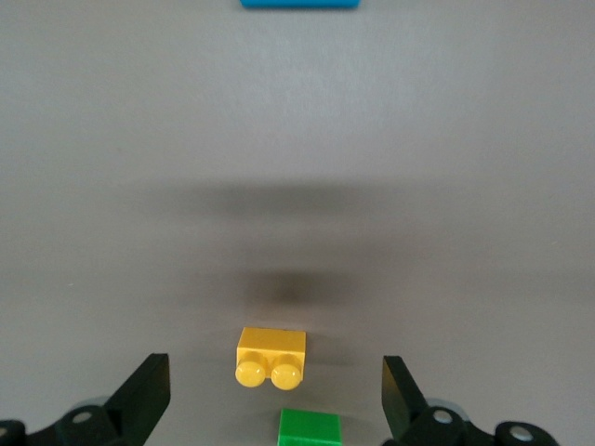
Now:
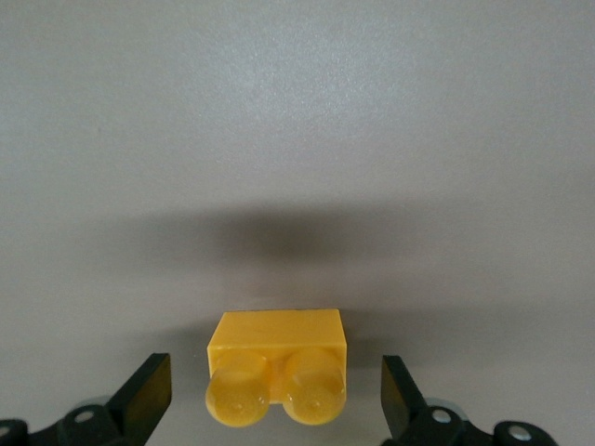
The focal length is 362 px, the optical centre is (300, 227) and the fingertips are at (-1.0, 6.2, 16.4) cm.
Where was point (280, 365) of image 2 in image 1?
[271, 361]
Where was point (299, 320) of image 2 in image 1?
[284, 336]
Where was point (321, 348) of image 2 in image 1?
[292, 354]
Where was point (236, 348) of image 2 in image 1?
[250, 350]
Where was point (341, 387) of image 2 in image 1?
[299, 374]
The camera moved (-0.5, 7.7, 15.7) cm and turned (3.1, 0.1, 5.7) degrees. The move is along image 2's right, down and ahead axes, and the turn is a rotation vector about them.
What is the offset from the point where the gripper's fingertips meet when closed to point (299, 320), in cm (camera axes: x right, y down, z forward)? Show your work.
In image 1: (284, 336)
Lens distortion: small
Corrected for the turn = (284, 336) rotated by (-3.1, -0.1, -5.7) degrees = (295, 359)
Disparity in y = 359 − 320 = 39 px
Pixels from centre = 359 − 227 = 132 px
Depth = (focal length × move down − pixels from centre × move ahead) ÷ disparity = (362 × 7.7 − 132 × 15.7) ÷ 39 = (2787.4 − 2072.4) ÷ 39 = 715 ÷ 39 = 18.3 cm
Right of the camera = (x − centre x) × depth ÷ focal length = (299 − 300) × 18.3 ÷ 362 = -0.1 cm
Down from the camera = (y − centre y) × depth ÷ focal length = (320 − 227) × 18.3 ÷ 362 = 4.7 cm
Offset = (right, down, depth) − fingertips = (-0.1, 4.7, 18.3) − (-1.0, 6.2, 16.4) = (0.9, -1.5, 1.9) cm
If I closed now, would that point be between the fingertips? no
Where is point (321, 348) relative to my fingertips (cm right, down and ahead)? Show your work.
In image 1: (292, 354)
Lens distortion: small, but there's too little parallax to triangulate reliably
Depth ≈ 16.2 cm
Right of the camera = (x − centre x) × depth ÷ focal length = (321 − 300) × 16.2 ÷ 362 = 0.9 cm
Down from the camera = (y − centre y) × depth ÷ focal length = (348 − 227) × 16.2 ÷ 362 = 5.4 cm
Offset = (right, down, depth) − fingertips = (0.9, 5.4, 16.2) − (-1.0, 6.2, 16.4) = (1.9, -0.8, -0.2) cm
If I closed now, would that point be between the fingertips? yes
